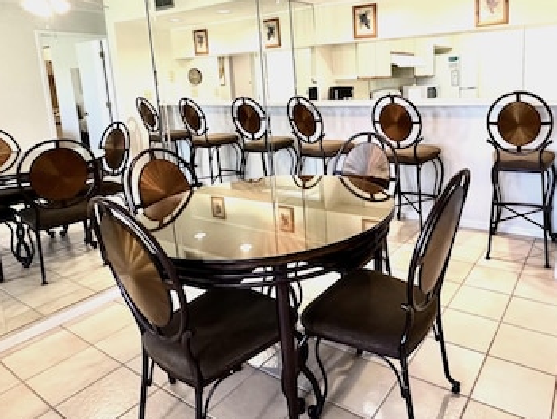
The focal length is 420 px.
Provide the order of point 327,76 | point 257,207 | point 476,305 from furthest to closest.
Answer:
point 327,76, point 476,305, point 257,207

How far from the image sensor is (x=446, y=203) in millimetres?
1245

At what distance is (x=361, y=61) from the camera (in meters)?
4.89

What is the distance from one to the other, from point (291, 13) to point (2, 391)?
3.92 m

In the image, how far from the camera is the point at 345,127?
379 cm

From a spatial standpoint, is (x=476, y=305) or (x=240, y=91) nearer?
(x=476, y=305)

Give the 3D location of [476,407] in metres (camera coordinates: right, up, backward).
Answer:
(0.78, -0.75, -1.64)

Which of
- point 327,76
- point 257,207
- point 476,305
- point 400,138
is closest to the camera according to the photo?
point 257,207

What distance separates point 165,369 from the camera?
4.87ft

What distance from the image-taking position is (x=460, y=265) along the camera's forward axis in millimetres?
2724

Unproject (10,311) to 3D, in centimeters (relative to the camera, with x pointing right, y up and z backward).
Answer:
(-140, -51, -269)

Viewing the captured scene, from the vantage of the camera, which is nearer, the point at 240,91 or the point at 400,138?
the point at 400,138

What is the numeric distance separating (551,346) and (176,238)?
5.69 ft

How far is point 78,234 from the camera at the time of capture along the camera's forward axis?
377 centimetres

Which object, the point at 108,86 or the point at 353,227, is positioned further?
the point at 108,86

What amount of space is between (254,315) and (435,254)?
2.24 feet

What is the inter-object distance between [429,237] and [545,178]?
1975 mm

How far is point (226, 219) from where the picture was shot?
179 centimetres

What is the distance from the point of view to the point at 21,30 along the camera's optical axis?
8.48 feet

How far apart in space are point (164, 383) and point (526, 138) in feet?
7.70

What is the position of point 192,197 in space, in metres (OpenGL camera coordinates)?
(-0.39, 0.08, -2.19)

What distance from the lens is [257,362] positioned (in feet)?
6.97

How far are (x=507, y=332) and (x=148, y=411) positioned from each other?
163cm
